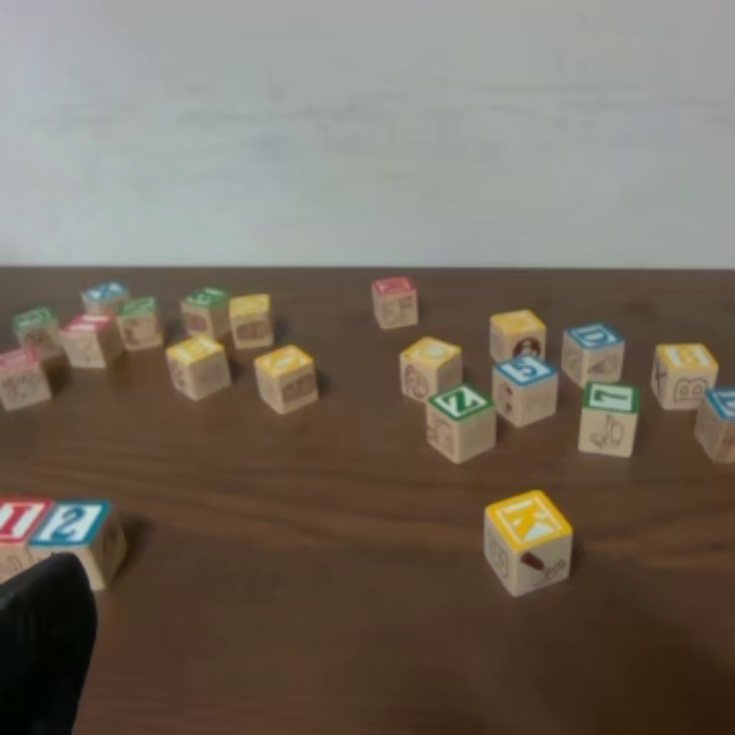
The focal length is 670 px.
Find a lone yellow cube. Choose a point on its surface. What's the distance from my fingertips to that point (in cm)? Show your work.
Where the fingertips would meet: at (410, 607), depth ≈ 9.5 cm
Lone yellow cube: at (527, 542), depth ≈ 28.9 cm
Forward = object depth − fingertip depth = 28.9 − 9.5 = 19.4 cm
Right of the fingertips ≈ 5.1 cm
Down from the fingertips ≈ 4.3 cm
Straight-line distance = √(forward² + right² + down²) = √(19.4² + 5.1² + 4.3²) = 20.5 cm
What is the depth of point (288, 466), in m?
0.386
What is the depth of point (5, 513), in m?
0.320
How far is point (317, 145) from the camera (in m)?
0.584
